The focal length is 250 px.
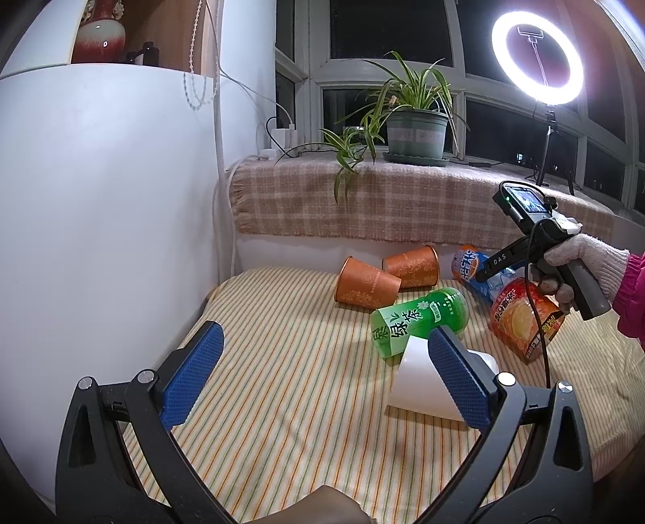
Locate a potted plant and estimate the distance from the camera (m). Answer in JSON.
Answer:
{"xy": [415, 133], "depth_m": 0.432}

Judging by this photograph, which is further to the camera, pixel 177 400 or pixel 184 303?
pixel 184 303

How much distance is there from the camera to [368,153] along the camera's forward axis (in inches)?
14.18

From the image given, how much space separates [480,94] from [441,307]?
1145 mm

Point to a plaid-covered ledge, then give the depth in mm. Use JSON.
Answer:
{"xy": [403, 202], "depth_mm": 401}

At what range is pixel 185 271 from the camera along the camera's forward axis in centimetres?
37.1

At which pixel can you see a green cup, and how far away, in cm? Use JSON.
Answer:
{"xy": [419, 323], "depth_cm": 25.3}

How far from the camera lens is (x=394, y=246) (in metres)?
0.438

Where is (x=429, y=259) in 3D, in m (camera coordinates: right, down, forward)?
(0.169, 0.006, 0.372)

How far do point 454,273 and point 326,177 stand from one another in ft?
0.955

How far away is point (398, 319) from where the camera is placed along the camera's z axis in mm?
256

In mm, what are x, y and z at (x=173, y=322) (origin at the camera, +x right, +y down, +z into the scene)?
(-243, 109, 339)

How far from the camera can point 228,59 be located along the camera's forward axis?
36.7 centimetres

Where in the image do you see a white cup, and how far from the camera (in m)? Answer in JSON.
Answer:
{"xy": [423, 387], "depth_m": 0.175}

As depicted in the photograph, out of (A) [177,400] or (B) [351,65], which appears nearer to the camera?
(A) [177,400]

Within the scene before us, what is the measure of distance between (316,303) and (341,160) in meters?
0.218

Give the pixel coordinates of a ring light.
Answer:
[536, 65]

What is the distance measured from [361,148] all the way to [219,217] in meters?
0.297

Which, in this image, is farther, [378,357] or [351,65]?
[351,65]

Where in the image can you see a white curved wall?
(101, 222)

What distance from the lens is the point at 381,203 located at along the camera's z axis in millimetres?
411

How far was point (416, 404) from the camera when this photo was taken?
178 mm

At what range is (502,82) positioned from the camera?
745 mm
